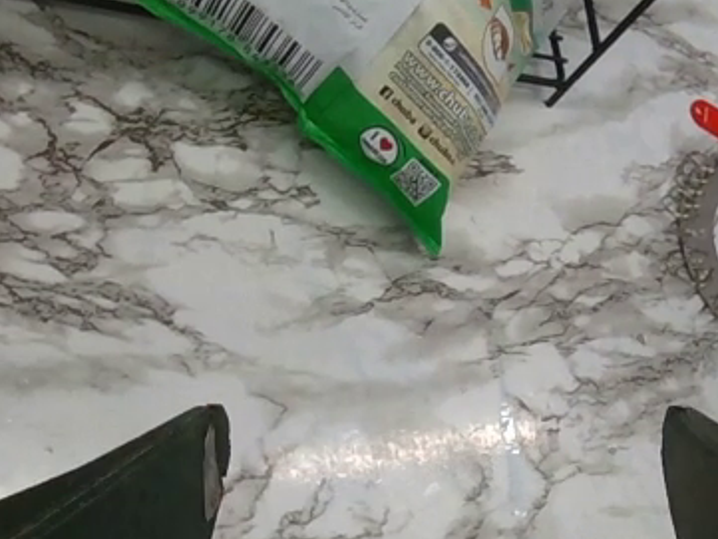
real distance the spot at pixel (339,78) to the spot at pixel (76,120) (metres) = 0.116
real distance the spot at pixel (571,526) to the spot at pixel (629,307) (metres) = 0.132
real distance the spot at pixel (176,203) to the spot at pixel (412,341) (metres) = 0.125
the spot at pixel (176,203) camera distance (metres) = 0.366
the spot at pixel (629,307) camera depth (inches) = 16.9
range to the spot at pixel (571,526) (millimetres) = 370
